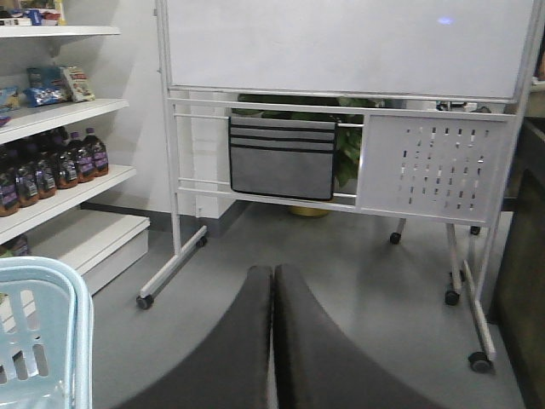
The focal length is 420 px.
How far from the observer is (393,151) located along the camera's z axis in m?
1.42

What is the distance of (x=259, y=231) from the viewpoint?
2.23 metres

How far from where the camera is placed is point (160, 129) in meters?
2.02

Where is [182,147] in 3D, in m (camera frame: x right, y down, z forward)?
(-0.413, -0.210, 1.994)

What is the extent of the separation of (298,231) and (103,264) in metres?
0.98

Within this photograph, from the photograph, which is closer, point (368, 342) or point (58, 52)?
point (368, 342)

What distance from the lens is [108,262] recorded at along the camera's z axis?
1.76 m

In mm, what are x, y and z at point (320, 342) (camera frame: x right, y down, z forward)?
(9, 28, 79)

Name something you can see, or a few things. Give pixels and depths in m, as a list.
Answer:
- basket (43, 341): 0.350 m

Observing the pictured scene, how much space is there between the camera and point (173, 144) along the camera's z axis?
5.362ft

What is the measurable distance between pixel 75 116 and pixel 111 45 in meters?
0.57

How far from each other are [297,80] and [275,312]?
1.38 metres

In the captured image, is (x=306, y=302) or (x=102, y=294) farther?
(x=102, y=294)

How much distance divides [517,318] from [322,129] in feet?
2.76

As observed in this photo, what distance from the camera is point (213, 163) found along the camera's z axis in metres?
2.00

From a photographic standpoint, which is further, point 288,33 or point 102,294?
point 102,294

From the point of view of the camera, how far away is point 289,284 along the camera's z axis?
103 millimetres

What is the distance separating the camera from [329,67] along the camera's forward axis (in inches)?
54.13
